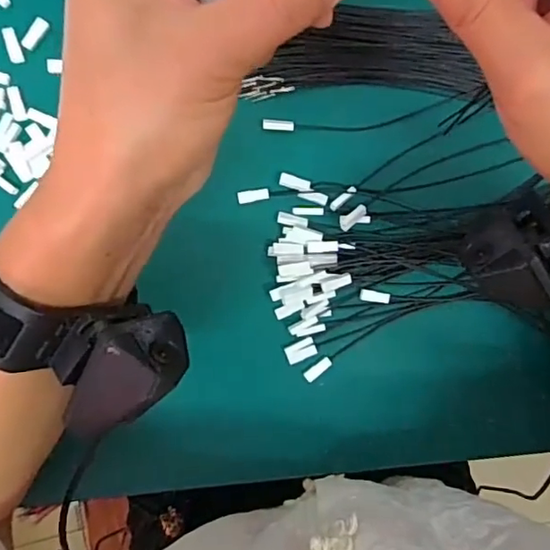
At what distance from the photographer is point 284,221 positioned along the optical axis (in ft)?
1.17

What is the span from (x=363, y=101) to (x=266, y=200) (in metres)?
0.09

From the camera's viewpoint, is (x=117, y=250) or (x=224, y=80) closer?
(x=224, y=80)

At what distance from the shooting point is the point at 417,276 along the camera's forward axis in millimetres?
358

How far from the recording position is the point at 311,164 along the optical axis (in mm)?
357

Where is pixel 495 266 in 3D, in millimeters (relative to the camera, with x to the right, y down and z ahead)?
(95, -4, 230)

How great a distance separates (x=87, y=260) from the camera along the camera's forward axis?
0.21 m

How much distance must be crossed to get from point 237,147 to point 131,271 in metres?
0.15

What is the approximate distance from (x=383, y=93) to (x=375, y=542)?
0.27 meters

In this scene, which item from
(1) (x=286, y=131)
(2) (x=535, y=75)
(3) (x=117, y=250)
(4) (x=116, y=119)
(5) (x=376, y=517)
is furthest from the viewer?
(1) (x=286, y=131)

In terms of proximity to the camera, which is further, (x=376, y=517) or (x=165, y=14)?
(x=376, y=517)

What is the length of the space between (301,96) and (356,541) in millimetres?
265

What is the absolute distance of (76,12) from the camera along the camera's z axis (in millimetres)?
178

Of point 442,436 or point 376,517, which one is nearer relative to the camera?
point 376,517

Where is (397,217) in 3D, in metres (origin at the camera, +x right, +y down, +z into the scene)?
(0.081, -0.037, 0.357)

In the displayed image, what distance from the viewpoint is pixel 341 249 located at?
355mm

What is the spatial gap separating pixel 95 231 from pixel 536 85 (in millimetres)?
151

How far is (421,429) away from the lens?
0.39 metres

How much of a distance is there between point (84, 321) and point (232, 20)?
127mm

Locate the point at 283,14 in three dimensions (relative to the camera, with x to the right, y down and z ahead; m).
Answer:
(0.003, -0.079, 0.170)

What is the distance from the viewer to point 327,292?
1.158 ft

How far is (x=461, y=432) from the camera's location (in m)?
0.39

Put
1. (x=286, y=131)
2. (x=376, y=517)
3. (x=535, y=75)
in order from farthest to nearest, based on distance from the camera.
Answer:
(x=286, y=131) > (x=376, y=517) > (x=535, y=75)
